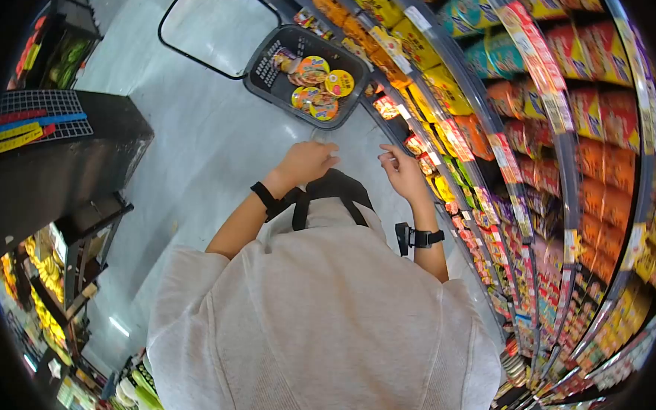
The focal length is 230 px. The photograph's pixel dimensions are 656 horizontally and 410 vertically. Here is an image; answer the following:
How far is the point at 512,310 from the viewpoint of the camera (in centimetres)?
170.8

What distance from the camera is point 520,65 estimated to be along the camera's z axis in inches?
12.29

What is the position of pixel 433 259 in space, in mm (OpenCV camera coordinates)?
(214, 112, 423)

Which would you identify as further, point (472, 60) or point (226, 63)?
point (226, 63)

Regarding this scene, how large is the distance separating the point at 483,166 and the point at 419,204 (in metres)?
0.704

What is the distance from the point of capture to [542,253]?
69.9 cm

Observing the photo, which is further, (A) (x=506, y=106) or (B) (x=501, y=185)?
(B) (x=501, y=185)

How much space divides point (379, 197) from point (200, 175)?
50.44 inches

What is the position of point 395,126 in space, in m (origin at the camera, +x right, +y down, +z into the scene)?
(0.427, -0.501, 1.351)

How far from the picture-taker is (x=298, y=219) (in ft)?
1.616

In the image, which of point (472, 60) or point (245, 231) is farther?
point (472, 60)

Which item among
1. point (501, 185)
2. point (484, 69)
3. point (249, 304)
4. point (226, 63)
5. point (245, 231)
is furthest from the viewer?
point (226, 63)

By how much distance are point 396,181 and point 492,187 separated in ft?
2.573

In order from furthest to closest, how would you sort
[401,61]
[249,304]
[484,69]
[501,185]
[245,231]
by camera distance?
[501,185], [401,61], [484,69], [245,231], [249,304]

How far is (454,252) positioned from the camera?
6.566 feet

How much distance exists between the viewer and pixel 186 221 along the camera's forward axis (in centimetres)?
144.7

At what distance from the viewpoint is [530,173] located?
541 mm

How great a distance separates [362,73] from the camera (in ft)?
3.202

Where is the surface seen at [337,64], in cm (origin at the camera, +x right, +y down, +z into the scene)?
(4.7, -72.4, 102.4)

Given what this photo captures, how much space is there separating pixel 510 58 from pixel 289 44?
1.088 meters

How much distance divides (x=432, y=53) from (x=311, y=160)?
1.919 feet

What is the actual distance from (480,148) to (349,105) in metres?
0.606

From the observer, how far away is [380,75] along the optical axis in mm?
1009
